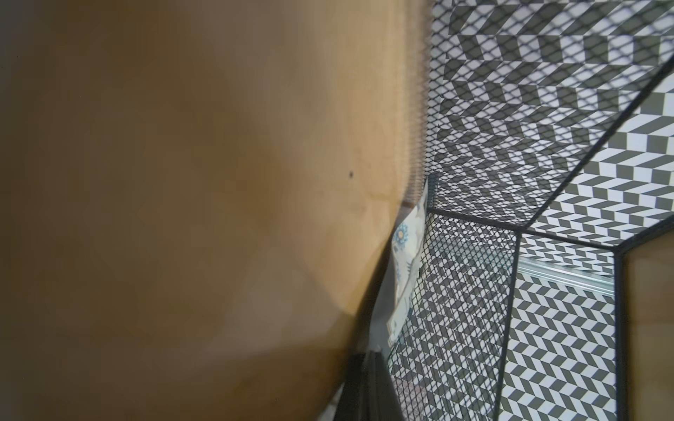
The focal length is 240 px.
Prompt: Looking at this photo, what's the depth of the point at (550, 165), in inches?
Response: 13.2 inches.

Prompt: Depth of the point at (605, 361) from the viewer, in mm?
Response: 533 millimetres.

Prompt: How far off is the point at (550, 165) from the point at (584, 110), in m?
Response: 0.088 metres.

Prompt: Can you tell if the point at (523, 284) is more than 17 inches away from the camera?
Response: Yes.

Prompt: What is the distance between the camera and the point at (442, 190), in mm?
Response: 459 millimetres.

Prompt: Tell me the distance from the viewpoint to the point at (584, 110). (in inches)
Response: 10.4 inches.

